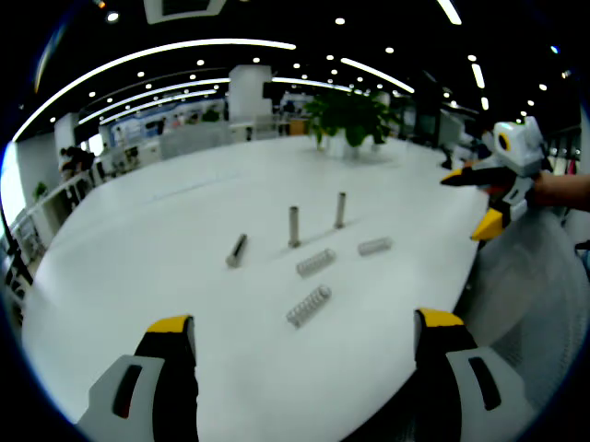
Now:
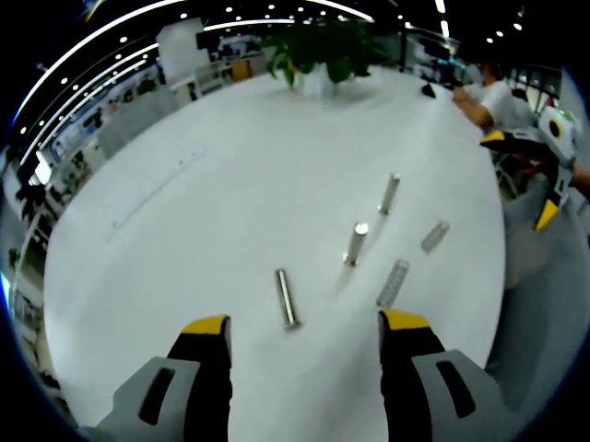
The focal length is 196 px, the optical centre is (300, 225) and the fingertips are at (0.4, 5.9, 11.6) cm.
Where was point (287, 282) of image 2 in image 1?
[244, 241]
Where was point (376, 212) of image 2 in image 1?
[331, 224]
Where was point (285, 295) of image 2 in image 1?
[236, 244]
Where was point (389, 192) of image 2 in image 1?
[340, 207]
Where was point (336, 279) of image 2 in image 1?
[278, 251]
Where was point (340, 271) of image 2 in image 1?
[284, 247]
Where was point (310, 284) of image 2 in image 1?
[261, 248]
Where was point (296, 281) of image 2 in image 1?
[252, 244]
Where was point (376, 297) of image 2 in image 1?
[297, 264]
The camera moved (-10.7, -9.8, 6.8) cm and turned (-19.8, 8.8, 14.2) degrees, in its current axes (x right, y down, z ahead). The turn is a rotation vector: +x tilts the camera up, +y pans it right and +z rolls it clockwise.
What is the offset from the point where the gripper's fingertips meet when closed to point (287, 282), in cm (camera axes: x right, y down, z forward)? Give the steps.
Same point in image 1: (244, 241)
Lens distortion: small
Without the rotation = (244, 241) rotated by (19.8, -8.8, -14.2) degrees = (206, 190)
Disparity in y = 190 - 282 = -92 px
Pixels from centre = 190 - 225 = -35 px
Depth = (focal length * move down - pixels from centre * move ahead) / disparity = (196 * (-9.8) - (-35) * 6.8) / (-92) = (-1920.8 - (-238)) / (-92) = -1682.8 / (-92) = 18.3 cm
Right of the camera = (x - centre x) * depth / focal length = (287 - 300) * 18.3 / 196 = -1.2 cm
Down from the camera = (y - centre y) * depth / focal length = (282 - 225) * 18.3 / 196 = 5.3 cm
From the fingertips = (right, down, depth) - fingertips = (-1.2, 5.3, 18.3) - (0.4, 5.9, 11.6) = (-1.6, -0.6, 6.7) cm
If I closed now, would that point be between the fingertips? no
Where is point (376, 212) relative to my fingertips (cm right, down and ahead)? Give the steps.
Same point in image 1: (331, 224)
Lens distortion: small
Without the rotation = (331, 224) rotated by (19.8, -8.8, -14.2) degrees = (292, 150)
Disparity in x = 292 - 376 = -84 px
Pixels from centre = 292 - 300 = -8 px
Depth = (focal length * move right - pixels from centre * move ahead) / disparity = (196 * (-10.7) - (-8) * 6.8) / (-84) = (-2097.2 - (-54.4)) / (-84) = -2042.8 / (-84) = 24.3 cm
Right of the camera ≈ 9.9 cm
Down from the camera ≈ -1.8 cm
From the fingertips = (right, down, depth) - fingertips = (9.9, -1.8, 24.3) - (0.4, 5.9, 11.6) = (9.5, -7.7, 12.7) cm
If I closed now, would that point be between the fingertips? no
